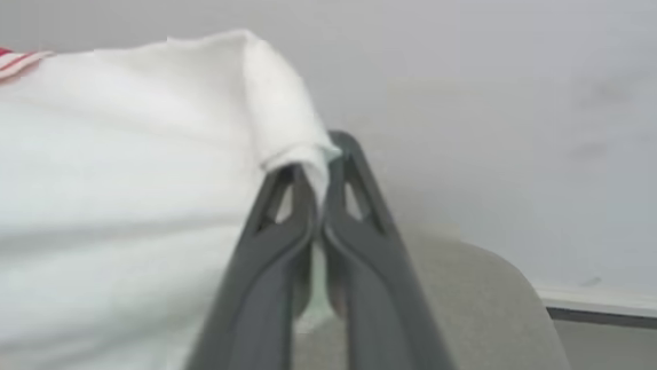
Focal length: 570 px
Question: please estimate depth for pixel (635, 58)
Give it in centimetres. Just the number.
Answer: 55.3

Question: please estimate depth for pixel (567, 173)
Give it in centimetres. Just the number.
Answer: 67.4

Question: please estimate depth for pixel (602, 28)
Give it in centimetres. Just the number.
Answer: 52.6

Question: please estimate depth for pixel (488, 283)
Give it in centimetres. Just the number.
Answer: 54.1

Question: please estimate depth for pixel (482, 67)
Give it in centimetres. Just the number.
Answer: 55.5

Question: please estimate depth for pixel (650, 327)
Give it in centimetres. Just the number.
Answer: 93.8

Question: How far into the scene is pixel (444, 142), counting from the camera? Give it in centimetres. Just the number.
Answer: 62.8

